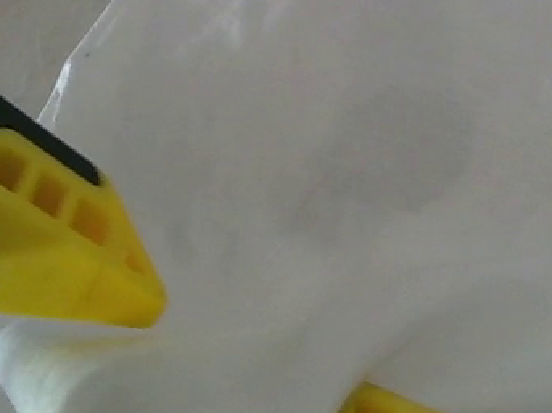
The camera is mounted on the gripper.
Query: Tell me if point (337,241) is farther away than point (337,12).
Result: no
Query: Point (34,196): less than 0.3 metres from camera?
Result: yes
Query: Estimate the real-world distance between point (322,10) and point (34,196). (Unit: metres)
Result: approximately 0.207 metres
